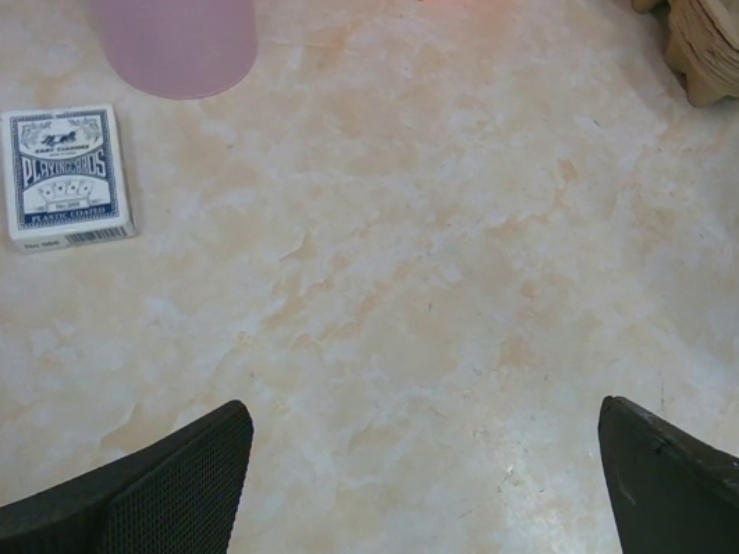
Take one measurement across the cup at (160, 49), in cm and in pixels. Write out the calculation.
Actual span ~ 9.9 cm
Edge pixels: (103, 49), (256, 49)
Apparent span = 256 - 103 = 153 px
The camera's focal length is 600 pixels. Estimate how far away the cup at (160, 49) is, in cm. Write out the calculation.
Distance = focal length * actual span / apparent span = 600 * 9.9 / 153 = 38.8 cm
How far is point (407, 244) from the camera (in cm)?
41.4
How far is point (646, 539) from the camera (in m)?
0.116
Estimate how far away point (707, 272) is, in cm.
45.6
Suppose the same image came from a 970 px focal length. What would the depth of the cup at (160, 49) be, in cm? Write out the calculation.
Distance = focal length * actual span / apparent span = 970 * 9.9 / 153 = 62.8 cm
